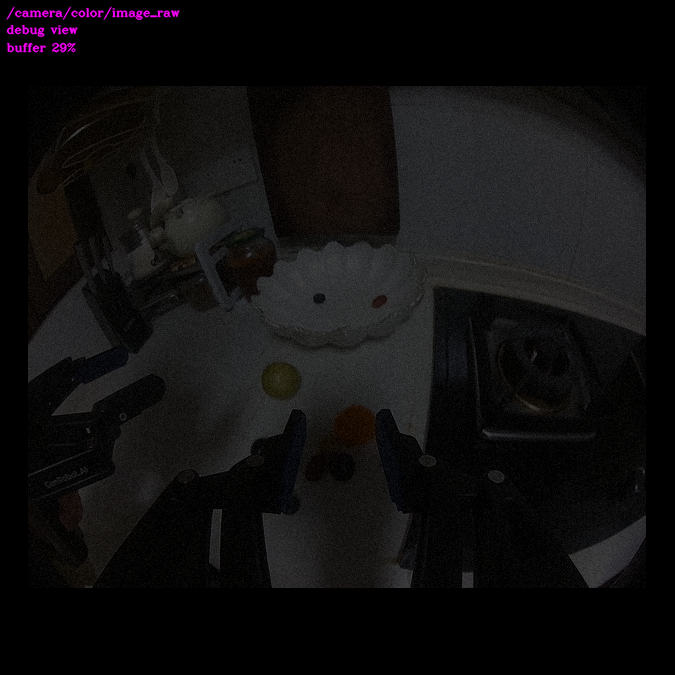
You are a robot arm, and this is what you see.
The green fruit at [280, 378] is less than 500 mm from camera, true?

Yep.

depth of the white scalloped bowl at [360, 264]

461 mm.

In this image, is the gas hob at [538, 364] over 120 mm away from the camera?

Yep.

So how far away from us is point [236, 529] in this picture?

45 mm.

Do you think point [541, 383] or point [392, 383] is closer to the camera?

Point [541, 383].

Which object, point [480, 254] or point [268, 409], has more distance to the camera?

Point [480, 254].

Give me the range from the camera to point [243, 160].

363 mm.

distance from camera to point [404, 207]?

382 mm.

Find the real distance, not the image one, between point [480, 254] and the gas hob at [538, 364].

278 mm.

